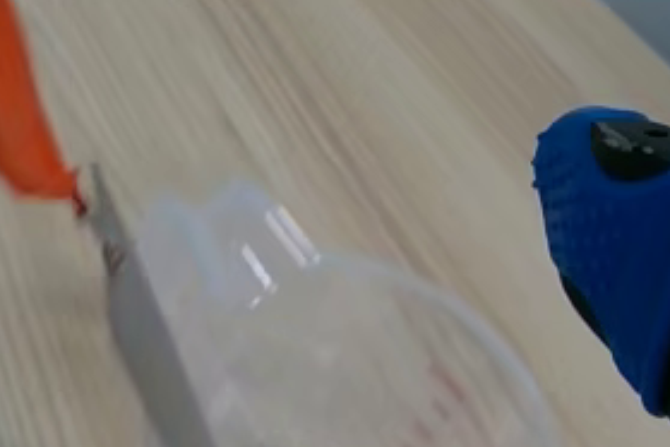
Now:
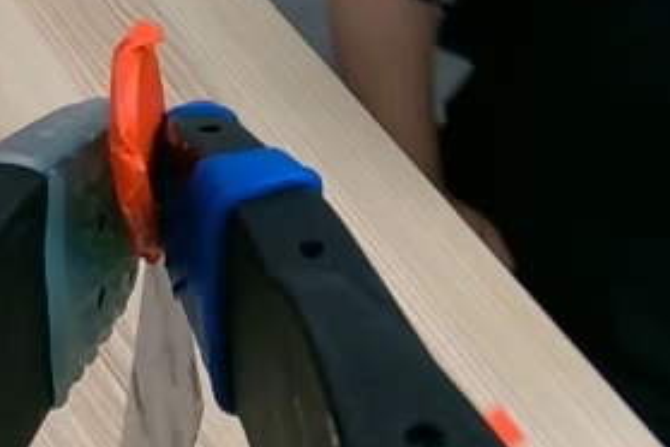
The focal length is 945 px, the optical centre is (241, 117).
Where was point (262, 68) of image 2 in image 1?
out of view
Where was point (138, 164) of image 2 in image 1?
moved
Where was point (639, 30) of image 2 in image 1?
out of view
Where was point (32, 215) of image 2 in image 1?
on the gripper
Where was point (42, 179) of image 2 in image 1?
on the gripper
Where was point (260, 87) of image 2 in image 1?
out of view
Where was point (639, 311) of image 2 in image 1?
out of view
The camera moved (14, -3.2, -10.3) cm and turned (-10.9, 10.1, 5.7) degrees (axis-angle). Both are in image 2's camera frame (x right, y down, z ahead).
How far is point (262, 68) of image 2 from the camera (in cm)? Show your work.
Match in image 1: out of view, so can't triangulate
Depth ≈ 55.5 cm
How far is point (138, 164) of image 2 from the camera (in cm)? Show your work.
Match in image 1: it moved, so can't triangulate
Depth ≈ 11.7 cm
